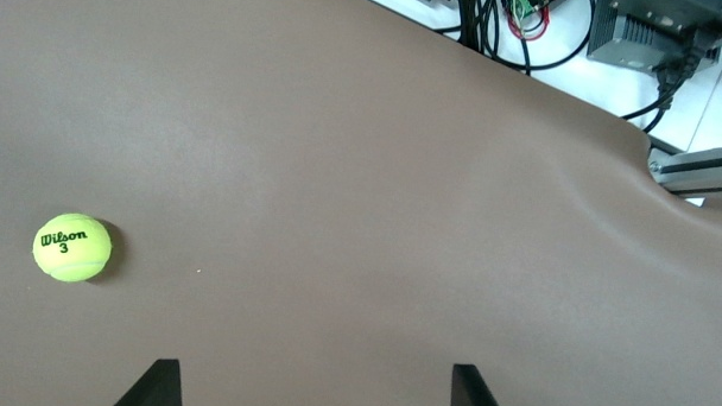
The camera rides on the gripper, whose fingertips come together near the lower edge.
Q: Quick one: fingertip distance to the tennis ball? Reply in plain English.
A: The distance from the fingertips to the tennis ball is 376 mm.
